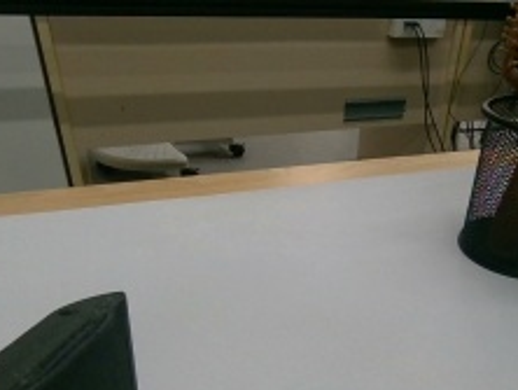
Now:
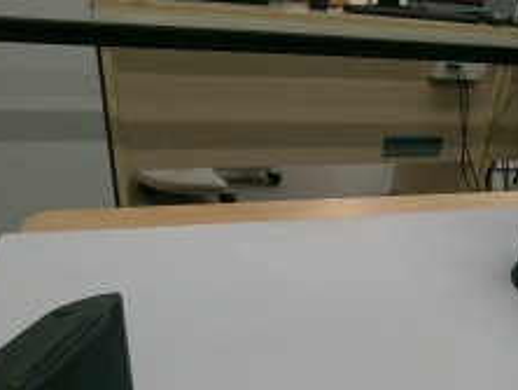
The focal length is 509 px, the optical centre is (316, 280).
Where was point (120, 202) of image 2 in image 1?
[73, 182]
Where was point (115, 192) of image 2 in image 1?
[67, 173]
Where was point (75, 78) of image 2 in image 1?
[11, 52]
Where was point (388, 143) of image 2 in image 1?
[350, 108]
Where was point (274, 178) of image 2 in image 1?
[236, 150]
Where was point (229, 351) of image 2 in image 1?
[147, 341]
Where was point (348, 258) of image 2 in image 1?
[286, 230]
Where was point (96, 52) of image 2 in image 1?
[31, 23]
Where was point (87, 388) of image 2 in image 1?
on the gripper
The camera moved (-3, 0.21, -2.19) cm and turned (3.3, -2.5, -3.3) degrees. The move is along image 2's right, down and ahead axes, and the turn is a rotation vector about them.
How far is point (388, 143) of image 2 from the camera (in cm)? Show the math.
In image 1: (350, 108)
Lens distortion: small
Corrected for the turn = (350, 108) rotated by (-3.3, 2.5, 3.3) degrees = (380, 142)
Disparity in x = 380 - 388 = -8 px, too small to triangulate
Depth by eye ≈ 159.9 cm
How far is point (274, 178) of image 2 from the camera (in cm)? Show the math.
In image 1: (236, 150)
Lens distortion: small
Corrected for the turn = (236, 150) rotated by (-3.3, 2.5, 3.3) degrees = (266, 178)
Disparity in x = 266 - 274 = -8 px, too small to triangulate
Depth by eye ≈ 225.2 cm
